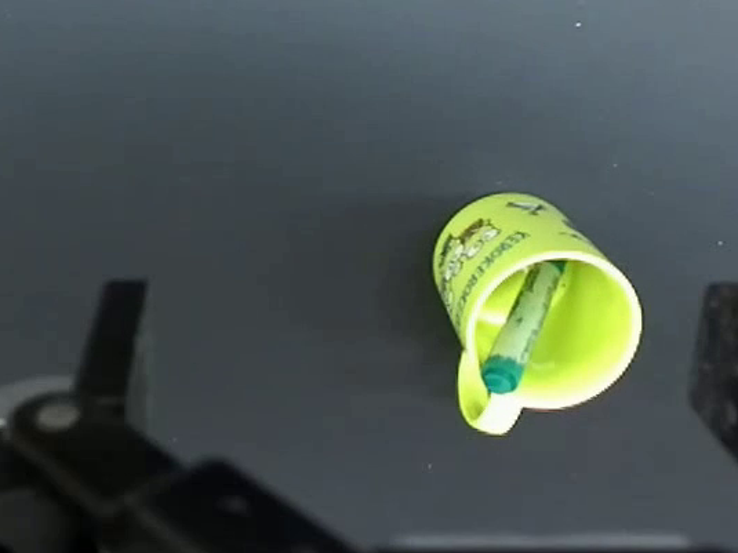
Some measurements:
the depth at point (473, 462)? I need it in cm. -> 66.1
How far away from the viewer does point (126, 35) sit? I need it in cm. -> 52.7
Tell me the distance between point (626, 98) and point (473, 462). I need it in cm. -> 24.4
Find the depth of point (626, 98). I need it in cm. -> 58.1
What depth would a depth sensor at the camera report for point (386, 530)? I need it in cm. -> 67.3
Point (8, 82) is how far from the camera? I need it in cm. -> 52.7
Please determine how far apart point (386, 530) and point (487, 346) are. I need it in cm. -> 16.6
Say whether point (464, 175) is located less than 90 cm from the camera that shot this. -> yes
